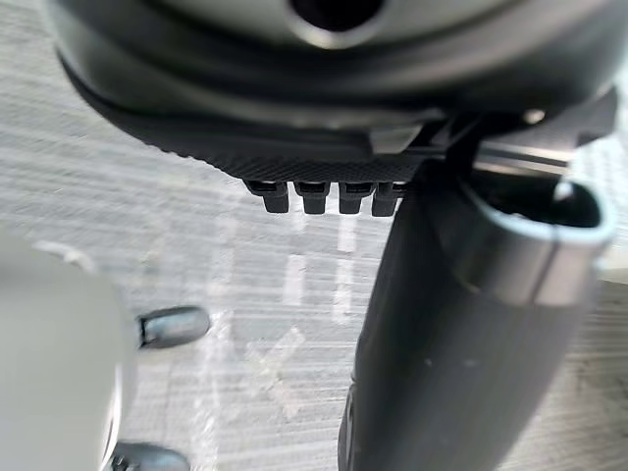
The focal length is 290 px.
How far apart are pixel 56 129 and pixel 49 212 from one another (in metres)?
0.153

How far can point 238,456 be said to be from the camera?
0.548m

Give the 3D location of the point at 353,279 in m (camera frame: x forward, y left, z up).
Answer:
(0.669, -0.061, -0.065)

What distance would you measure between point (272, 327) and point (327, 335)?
0.396 ft

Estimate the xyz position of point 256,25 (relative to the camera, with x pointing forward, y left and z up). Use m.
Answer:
(0.042, 0.010, 0.032)

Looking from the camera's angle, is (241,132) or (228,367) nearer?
(241,132)

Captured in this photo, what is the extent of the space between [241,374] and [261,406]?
0.075 metres

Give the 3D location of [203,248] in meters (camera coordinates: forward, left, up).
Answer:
(0.565, 0.238, 0.004)

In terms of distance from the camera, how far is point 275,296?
604mm

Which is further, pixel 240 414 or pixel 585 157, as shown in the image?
pixel 585 157

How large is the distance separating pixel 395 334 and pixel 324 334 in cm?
59.2

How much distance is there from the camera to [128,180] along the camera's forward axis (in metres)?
0.537

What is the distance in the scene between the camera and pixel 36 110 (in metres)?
0.503

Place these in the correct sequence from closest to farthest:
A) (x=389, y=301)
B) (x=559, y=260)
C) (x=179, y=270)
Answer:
(x=559, y=260)
(x=389, y=301)
(x=179, y=270)

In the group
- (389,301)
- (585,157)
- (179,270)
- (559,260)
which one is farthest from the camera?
(585,157)

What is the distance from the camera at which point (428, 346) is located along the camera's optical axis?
0.055 metres

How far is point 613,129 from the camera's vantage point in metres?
0.045

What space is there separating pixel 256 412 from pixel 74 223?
47.0cm

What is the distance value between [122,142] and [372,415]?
0.656 m

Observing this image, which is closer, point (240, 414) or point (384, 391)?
point (384, 391)

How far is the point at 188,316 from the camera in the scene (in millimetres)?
530

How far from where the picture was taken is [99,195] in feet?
1.695

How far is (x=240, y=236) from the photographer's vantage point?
1.939ft
